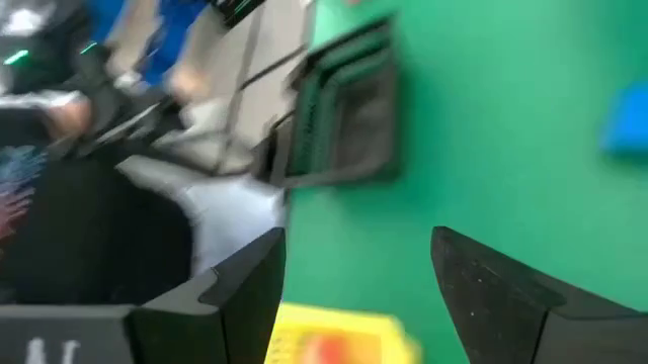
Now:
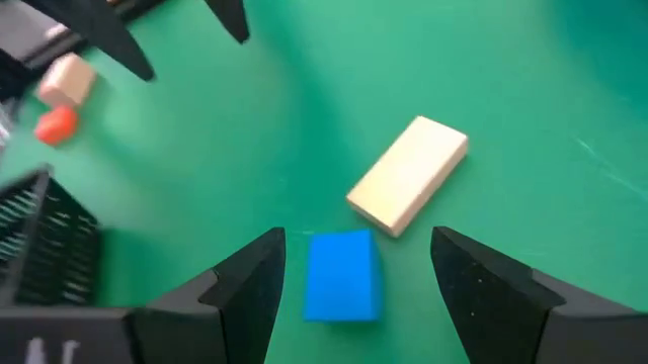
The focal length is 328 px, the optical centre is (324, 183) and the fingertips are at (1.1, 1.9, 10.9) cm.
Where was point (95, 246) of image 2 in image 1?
[400, 94]
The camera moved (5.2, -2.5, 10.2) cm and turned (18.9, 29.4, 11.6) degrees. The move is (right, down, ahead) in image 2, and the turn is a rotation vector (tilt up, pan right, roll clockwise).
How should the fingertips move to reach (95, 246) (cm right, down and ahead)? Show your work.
In image 1: (400, 94)
Lens distortion: small
Corrected for the turn = (400, 94) rotated by (-18.9, -29.4, -11.6) degrees = (219, 209)
Shift in x = 219 - 95 = 124 px
Pixels from centre = 219 - 324 = -105 px
Depth = (focal length * move right - pixels from centre * move ahead) / shift = (328 * 5.2 - (-105) * 10.2) / 124 = (1705.6 - (-1071)) / 124 = 2776.6 / 124 = 22.4 cm
Right of the camera ≈ -15.8 cm
Down from the camera ≈ 4.3 cm
Offset = (right, down, depth) - fingertips = (-15.8, 4.3, 22.4) - (1.1, 1.9, 10.9) = (-16.9, 2.4, 11.5) cm
Would closing now pinch that exact spot? no
